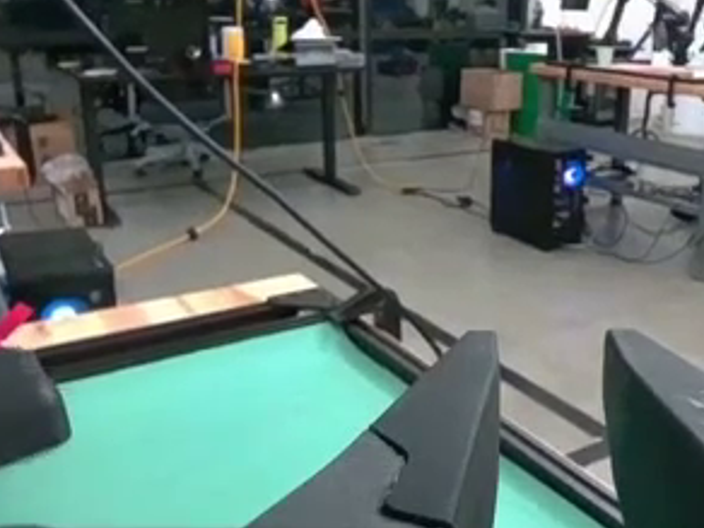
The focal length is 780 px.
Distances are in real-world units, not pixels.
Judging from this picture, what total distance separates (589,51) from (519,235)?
951mm

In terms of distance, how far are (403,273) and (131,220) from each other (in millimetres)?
1441

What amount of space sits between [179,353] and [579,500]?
38.3cm

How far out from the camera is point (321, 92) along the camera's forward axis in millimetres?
4323

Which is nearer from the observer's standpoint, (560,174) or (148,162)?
(560,174)

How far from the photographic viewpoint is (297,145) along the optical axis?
4.774 meters

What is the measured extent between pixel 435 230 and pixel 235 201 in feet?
3.476

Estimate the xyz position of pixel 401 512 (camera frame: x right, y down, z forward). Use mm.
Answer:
(4, 19, 61)

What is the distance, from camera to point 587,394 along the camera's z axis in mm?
2224

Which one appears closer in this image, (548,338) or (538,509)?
(538,509)

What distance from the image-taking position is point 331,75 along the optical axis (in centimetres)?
404.9

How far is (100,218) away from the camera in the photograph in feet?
12.546

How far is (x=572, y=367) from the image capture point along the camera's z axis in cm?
238.4

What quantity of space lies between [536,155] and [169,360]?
9.446ft

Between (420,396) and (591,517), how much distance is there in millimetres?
439

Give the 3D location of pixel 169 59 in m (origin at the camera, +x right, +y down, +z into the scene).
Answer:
(-0.795, -0.923, 3.690)

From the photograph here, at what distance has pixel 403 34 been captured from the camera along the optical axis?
512.4 centimetres

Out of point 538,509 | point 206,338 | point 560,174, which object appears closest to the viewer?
point 538,509

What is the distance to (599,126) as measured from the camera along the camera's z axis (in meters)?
3.622

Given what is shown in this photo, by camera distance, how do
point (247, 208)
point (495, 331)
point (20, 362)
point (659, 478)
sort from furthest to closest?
point (247, 208), point (495, 331), point (20, 362), point (659, 478)

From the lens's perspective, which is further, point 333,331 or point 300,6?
point 300,6

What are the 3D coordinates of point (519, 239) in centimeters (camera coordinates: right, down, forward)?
(76.8, -11.0, 351.8)

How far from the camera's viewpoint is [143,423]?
24.10 inches
